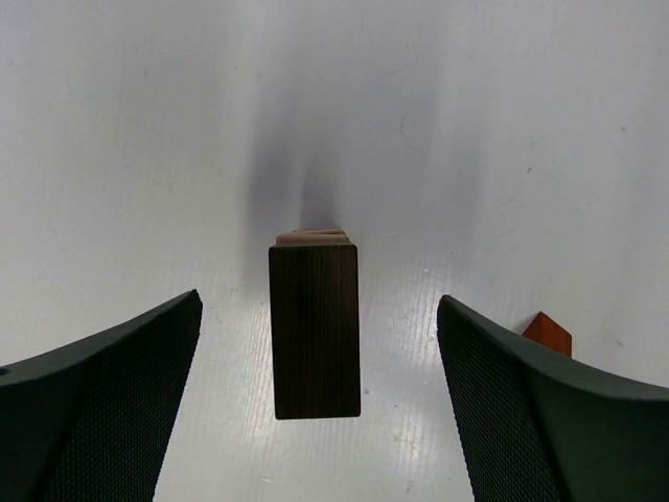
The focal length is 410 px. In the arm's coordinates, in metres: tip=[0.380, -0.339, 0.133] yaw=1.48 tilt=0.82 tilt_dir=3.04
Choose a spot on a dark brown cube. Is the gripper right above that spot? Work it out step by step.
Dark brown cube: pixel (315, 329)
Spot straight below the gripper: (316, 302)
Error right in the image ~ 0.000 m
Error up in the image ~ -0.007 m
Image right, in the arm's axes = (cos(yaw), sin(yaw)) = (cos(1.48), sin(1.48)) = (0.091, 0.996)
Image up, in the arm's axes = (-sin(yaw), cos(yaw)) = (-0.996, 0.091)
Move = error right * image right + error up * image up = 0.000 * (0.091, 0.996) + (-0.007) * (-0.996, 0.091) = (0.007, -0.001) m
New position = tip + move = (0.380, -0.339) + (0.007, -0.001) = (0.387, -0.340) m
Length of the move = sqrt(0.007**2 + (-0.001)**2) = 0.007 m
Lined up (within 0.02 m)? 0.007 < 0.02, so yes
